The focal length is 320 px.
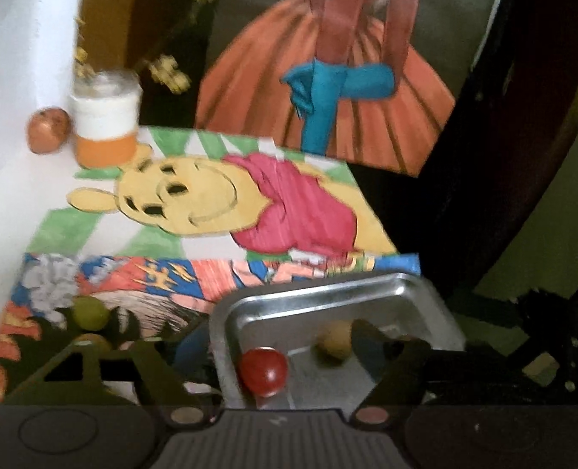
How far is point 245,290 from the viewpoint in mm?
236

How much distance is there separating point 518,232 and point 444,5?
555mm

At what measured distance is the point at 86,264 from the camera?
0.22 meters

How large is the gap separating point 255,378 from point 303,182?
28.2 cm

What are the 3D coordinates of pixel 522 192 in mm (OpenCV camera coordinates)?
(551, -104, 591)

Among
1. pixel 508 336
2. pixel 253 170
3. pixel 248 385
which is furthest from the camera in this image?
pixel 508 336

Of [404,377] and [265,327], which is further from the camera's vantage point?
[265,327]

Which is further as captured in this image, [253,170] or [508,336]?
[508,336]

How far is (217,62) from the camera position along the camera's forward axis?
550 millimetres

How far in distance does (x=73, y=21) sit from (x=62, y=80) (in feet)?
0.29

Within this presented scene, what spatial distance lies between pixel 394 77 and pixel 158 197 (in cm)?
57.5

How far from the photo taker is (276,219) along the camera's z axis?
0.33m

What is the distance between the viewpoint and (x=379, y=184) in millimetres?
818

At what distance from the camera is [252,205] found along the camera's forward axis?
1.118 feet

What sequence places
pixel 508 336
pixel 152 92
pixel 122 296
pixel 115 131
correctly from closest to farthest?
1. pixel 122 296
2. pixel 115 131
3. pixel 152 92
4. pixel 508 336

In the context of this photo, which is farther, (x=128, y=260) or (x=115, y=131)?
(x=115, y=131)

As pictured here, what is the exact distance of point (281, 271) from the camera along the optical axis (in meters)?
0.27

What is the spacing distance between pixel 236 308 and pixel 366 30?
607mm

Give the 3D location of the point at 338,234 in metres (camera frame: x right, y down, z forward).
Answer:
(0.054, 0.000, 0.341)

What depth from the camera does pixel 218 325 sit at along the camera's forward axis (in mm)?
209

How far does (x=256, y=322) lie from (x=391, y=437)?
0.616ft

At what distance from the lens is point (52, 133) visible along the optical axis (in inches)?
11.89

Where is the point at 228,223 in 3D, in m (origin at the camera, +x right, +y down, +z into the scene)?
(-0.059, -0.011, 0.308)
